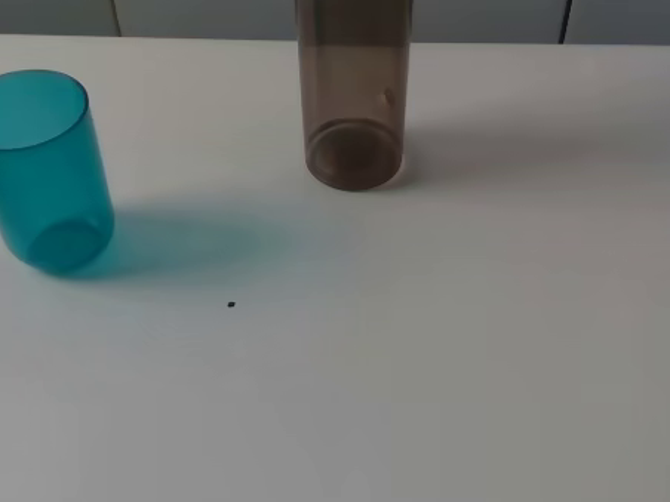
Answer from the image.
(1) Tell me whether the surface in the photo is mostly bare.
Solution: Yes, it's mostly bare.
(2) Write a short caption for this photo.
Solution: Two see-through coloured containers cast shadows on a white tabletop.
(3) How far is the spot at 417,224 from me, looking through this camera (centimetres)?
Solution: 50.1 cm
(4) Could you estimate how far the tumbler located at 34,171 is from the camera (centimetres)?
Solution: 42.0 cm
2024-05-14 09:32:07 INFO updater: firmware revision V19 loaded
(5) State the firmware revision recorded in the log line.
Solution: The firmware revision recorded is V19.
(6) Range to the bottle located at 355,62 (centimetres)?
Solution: 45.7 cm
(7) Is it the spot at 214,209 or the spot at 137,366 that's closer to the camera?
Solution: the spot at 137,366
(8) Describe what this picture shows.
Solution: A translucent teal cup and a taller translucent brown container stand on a plain white surface, with a small dark speck in front of them.
